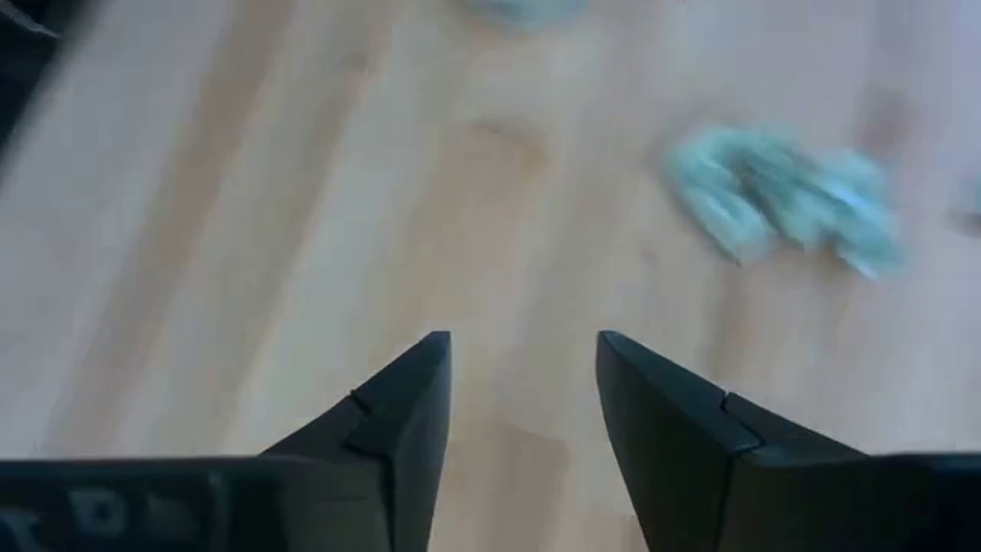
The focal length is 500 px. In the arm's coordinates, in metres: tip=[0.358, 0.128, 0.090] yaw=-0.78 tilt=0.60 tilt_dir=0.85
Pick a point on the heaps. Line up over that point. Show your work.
Heaps: at (782, 193)
Going straight down, the gripper lands at: (523, 376)
Error right in the image ≈ 0.114 m
Error up in the image ≈ 0.078 m
Image right, in the arm's axes = (cos(yaw), sin(yaw)) = (cos(-0.78), sin(-0.78)) = (0.711, -0.703)
Image up, in the arm's axes = (-sin(yaw), cos(yaw)) = (0.703, 0.711)
Move = error right * image right + error up * image up = 0.114 * (0.711, -0.703) + 0.078 * (0.703, 0.711) = (0.136, -0.025) m
Target = tip + move = (0.358, 0.128) + (0.136, -0.025) = (0.494, 0.103) m
Length of the move = sqrt(0.136^2 + (-0.025)^2) = 0.138 m
Already lined up (within 0.02 m)? 0.138 >= 0.02, so no
